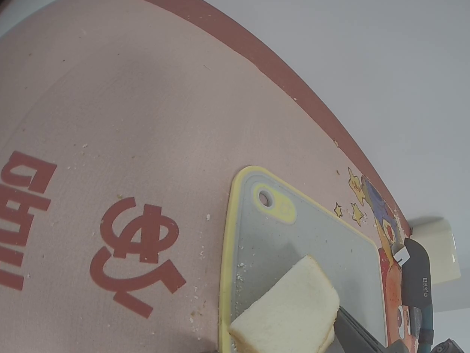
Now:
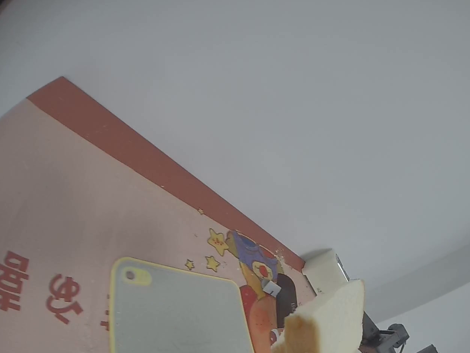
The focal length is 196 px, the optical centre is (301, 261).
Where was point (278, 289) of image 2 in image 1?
[407, 258]
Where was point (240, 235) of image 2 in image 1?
[370, 184]
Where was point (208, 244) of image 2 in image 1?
[350, 187]
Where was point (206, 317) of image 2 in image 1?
[357, 288]
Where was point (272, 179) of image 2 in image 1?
[417, 120]
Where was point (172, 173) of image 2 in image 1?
[301, 88]
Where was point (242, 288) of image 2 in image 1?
[379, 251]
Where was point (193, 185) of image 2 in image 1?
[323, 109]
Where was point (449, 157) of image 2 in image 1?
out of view
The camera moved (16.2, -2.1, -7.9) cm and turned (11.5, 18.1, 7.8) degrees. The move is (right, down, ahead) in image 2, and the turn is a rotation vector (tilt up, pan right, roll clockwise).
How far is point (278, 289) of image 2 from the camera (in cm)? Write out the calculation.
In image 1: (407, 258)
Lens distortion: too large to triangulate
Depth ≈ 53.1 cm
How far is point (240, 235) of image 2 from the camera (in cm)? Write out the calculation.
In image 1: (370, 184)
Lens distortion: too large to triangulate
Depth ≈ 51.5 cm
